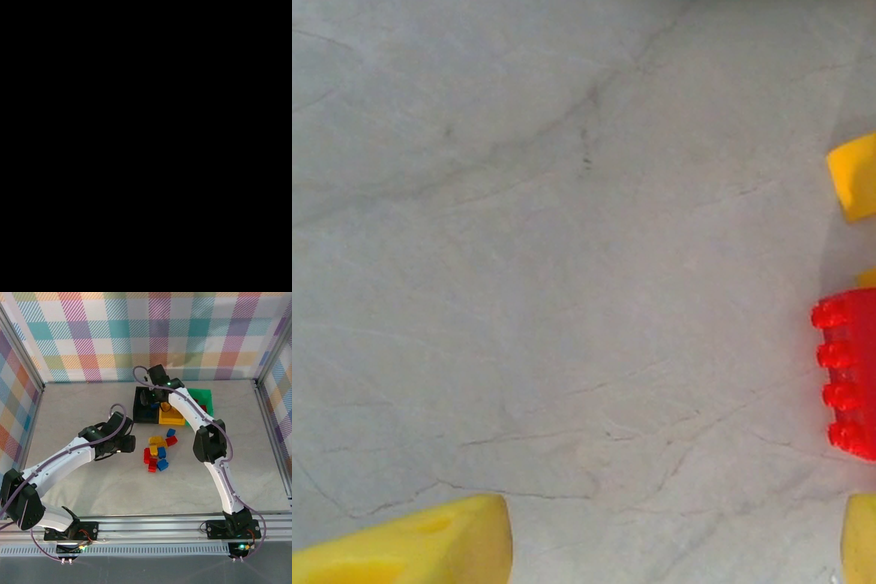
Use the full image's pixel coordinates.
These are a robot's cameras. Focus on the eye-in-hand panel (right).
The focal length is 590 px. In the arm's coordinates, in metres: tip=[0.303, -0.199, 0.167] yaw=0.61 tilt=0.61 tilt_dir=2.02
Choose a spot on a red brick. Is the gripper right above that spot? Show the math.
Red brick: pixel (863, 374)
Spot straight below the gripper: (633, 443)
Offset right in the picture ~ 0.084 m
Offset up in the picture ~ 0.027 m
Picture right, in the arm's axes = (cos(yaw), sin(yaw)) = (cos(0.61), sin(0.61)) = (0.820, 0.573)
Picture up, in the arm's axes = (-sin(yaw), cos(yaw)) = (-0.573, 0.820)
Move = offset right * picture right + offset up * picture up = 0.084 * (0.820, 0.573) + 0.027 * (-0.573, 0.820) = (0.053, 0.070) m
New position = tip + move = (0.303, -0.199) + (0.053, 0.070) = (0.356, -0.129) m
Length of the move = sqrt(0.053**2 + 0.070**2) = 0.088 m
Lined up (within 0.02 m)? 0.088 >= 0.02, so no
